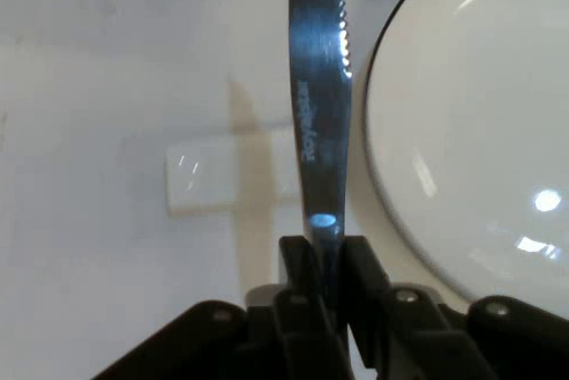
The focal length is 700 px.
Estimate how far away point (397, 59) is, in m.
0.309
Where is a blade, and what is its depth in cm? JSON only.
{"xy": [319, 43], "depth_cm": 17.1}
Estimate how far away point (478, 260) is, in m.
0.295
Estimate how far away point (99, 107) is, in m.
0.366
